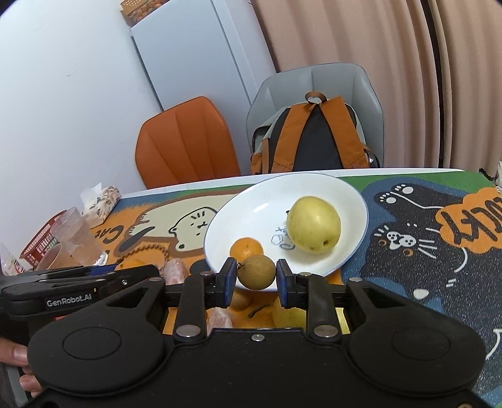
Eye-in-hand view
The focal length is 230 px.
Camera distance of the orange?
Maybe 10.6 in.
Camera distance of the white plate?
Maybe 14.1 in.
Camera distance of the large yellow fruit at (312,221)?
Maybe 9.4 in.
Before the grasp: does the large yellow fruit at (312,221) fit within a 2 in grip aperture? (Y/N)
N
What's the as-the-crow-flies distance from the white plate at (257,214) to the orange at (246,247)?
Somewhere around 3.8 in.
